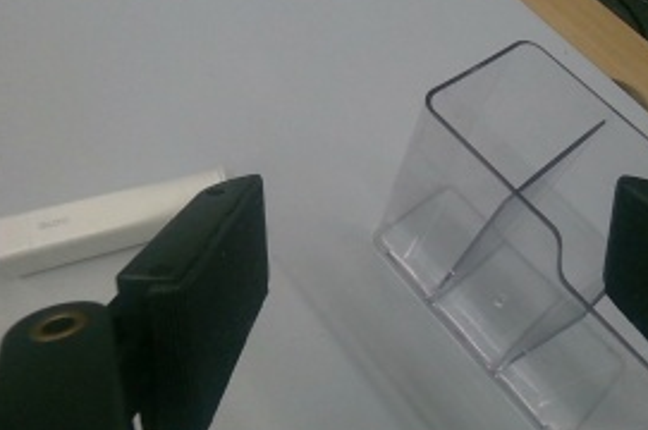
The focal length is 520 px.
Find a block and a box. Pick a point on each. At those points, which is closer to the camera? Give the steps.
Block: at (99, 223), depth ≈ 20.9 cm
Box: at (524, 256), depth ≈ 16.9 cm
Compare the depths: 16.9 < 20.9
Answer: box
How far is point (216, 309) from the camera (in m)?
0.072
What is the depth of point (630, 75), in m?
0.392
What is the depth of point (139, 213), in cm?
21.4
